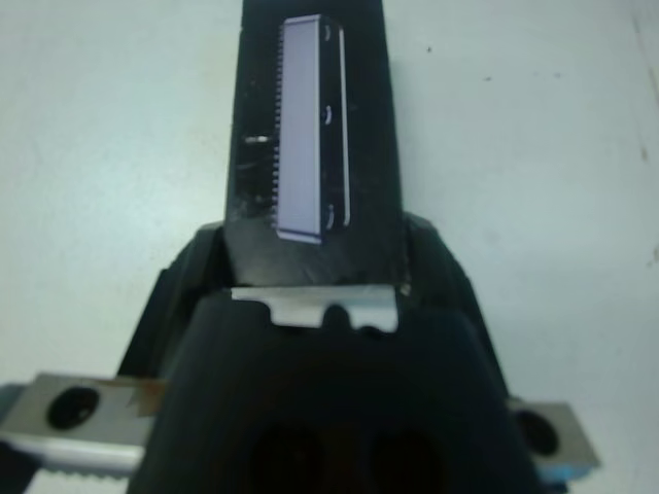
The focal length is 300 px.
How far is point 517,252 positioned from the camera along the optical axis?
142 mm

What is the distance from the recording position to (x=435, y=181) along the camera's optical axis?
145mm

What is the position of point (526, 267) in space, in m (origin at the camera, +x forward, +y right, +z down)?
(0.142, 0.100, 0.008)

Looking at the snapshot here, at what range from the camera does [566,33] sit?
0.152 metres

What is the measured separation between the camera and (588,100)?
0.485ft

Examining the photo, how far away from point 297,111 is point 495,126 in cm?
10.5

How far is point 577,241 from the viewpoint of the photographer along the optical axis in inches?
5.61

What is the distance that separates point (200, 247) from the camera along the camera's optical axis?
9.0 centimetres

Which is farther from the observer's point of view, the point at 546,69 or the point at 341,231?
the point at 546,69

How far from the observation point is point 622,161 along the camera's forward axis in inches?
5.68

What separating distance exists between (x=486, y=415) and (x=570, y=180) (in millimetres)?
153

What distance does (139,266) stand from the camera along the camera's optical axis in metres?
0.140

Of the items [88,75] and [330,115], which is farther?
[88,75]

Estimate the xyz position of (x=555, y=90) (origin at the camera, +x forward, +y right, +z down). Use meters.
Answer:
(0.149, 0.121, -0.080)

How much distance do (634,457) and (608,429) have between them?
2.1 centimetres

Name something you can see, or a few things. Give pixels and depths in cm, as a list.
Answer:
- glossy grey strip [304, 124]: 10.4 cm

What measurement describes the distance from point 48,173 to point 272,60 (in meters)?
0.120
